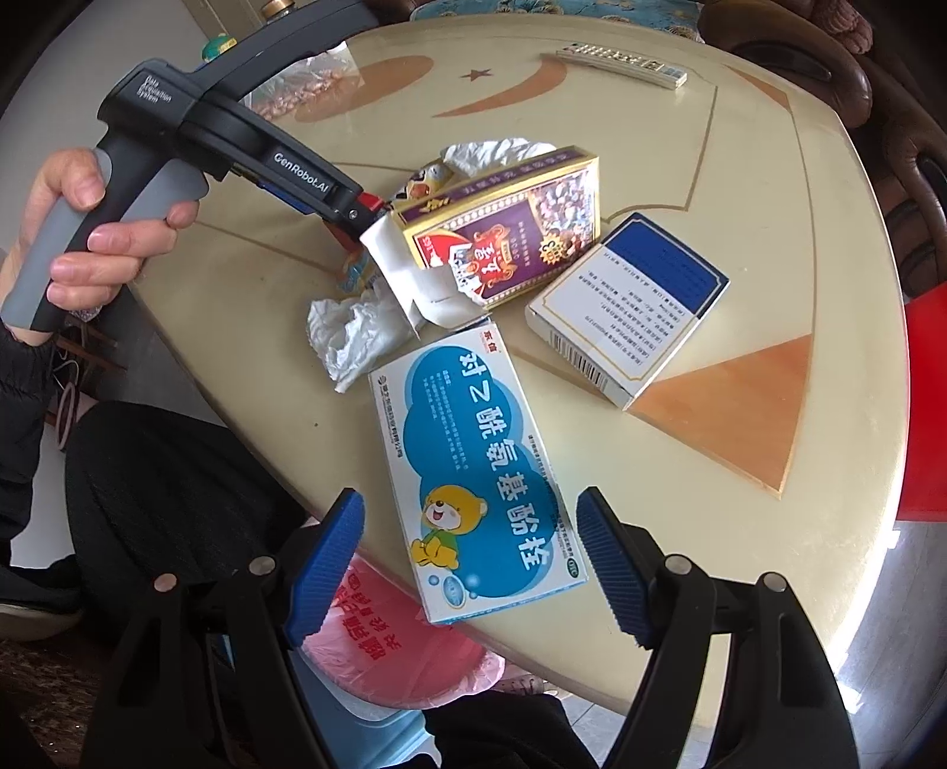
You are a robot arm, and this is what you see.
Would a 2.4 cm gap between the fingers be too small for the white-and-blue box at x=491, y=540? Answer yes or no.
Yes
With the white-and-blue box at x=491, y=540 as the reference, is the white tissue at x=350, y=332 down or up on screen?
Up
